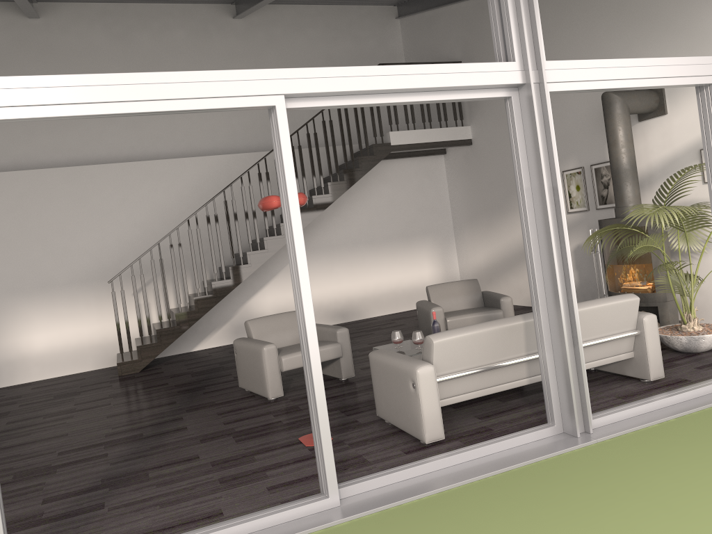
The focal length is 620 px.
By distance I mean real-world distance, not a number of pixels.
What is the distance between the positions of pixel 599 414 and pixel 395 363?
53.4 inches

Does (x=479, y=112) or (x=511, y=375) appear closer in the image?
(x=511, y=375)

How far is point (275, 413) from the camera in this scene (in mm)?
5346

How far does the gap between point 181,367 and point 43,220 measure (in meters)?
3.00

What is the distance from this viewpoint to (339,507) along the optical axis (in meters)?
3.26

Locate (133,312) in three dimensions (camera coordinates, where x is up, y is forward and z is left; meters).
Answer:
(-1.04, 9.26, 3.34)

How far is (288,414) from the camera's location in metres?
5.27

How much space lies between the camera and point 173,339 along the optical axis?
8504mm

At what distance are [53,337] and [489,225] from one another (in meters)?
6.89

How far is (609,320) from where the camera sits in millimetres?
4621

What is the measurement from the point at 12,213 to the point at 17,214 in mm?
72

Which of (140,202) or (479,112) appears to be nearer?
(140,202)

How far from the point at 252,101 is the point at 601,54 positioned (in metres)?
5.76

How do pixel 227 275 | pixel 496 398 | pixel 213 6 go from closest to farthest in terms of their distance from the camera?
pixel 496 398 → pixel 227 275 → pixel 213 6

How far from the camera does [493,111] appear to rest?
9.67 m

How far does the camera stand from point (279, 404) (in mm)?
5632

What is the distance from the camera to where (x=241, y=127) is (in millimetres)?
10961

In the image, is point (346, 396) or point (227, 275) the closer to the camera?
point (346, 396)

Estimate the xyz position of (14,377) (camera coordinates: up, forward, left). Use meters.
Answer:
(-1.89, 8.67, 4.80)

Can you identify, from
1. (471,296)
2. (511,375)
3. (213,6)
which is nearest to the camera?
(511,375)

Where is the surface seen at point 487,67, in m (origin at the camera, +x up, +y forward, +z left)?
(1.05, 3.70, -0.79)

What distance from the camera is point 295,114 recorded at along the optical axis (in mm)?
11326

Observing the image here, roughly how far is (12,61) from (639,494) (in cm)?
1038
